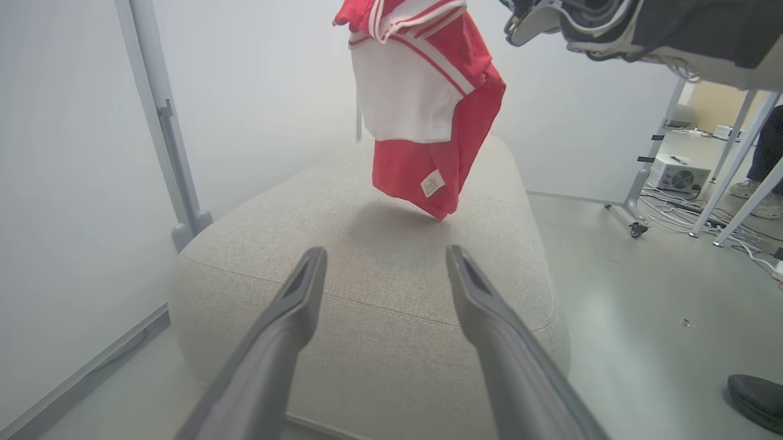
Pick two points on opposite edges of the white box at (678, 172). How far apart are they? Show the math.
Real size ≈ 17.9 cm
Endpoints: (672, 190), (683, 162)
Apparent size = √((683 - 672)² + (190 - 162)²) = 30 px
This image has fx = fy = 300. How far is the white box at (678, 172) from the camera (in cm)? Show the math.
Depth = focal length · real size / apparent size = 300 · 17.9 / 30 = 179.0 cm
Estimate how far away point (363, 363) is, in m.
0.351
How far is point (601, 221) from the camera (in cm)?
139.8
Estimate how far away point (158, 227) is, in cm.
64.4
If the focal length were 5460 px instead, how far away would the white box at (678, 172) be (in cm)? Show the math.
Depth = focal length · real size / apparent size = 5460 · 17.9 / 30 = 3257.8 cm
